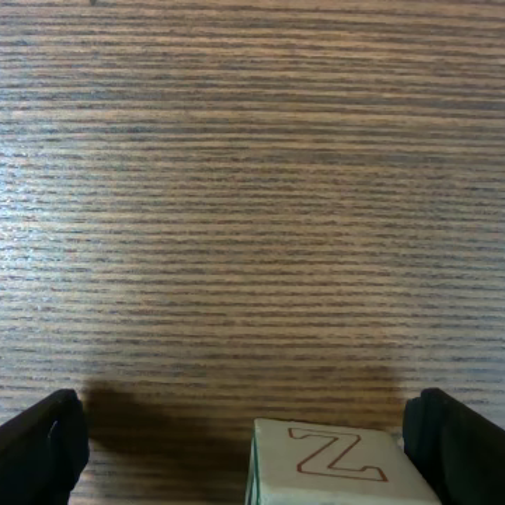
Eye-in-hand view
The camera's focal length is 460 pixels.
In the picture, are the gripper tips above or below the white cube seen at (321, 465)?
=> Above.
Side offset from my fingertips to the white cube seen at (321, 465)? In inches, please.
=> 0.5 inches right.
